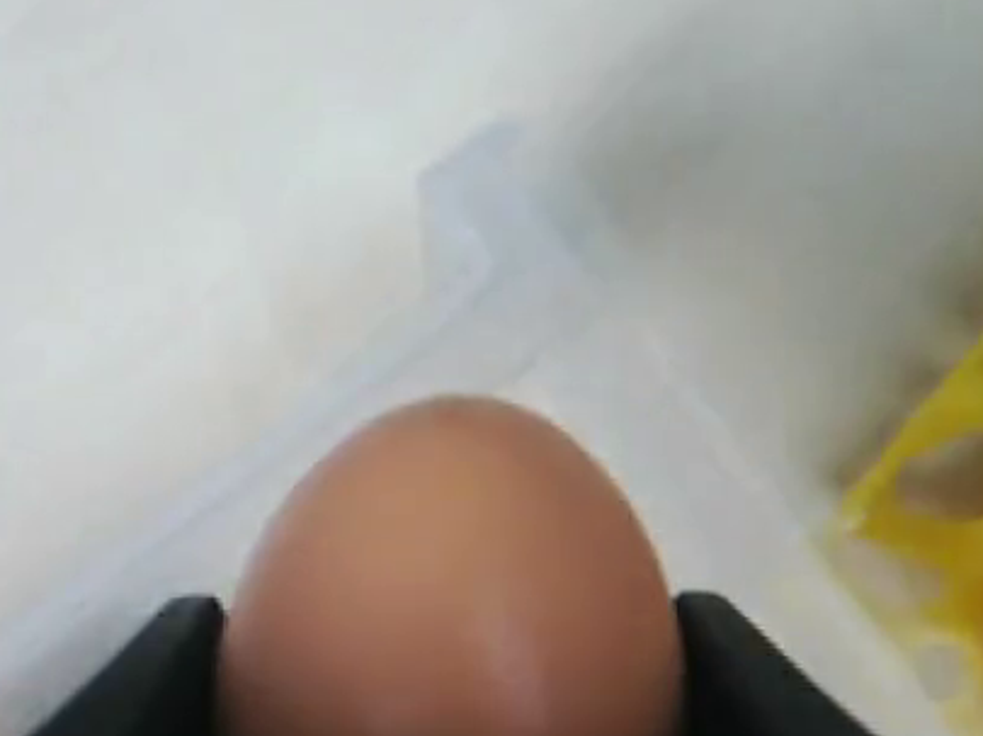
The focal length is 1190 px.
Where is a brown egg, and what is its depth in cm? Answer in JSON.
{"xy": [452, 654], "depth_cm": 9.5}
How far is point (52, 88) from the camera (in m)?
0.267
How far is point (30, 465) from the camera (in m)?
0.248
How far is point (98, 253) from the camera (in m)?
0.259
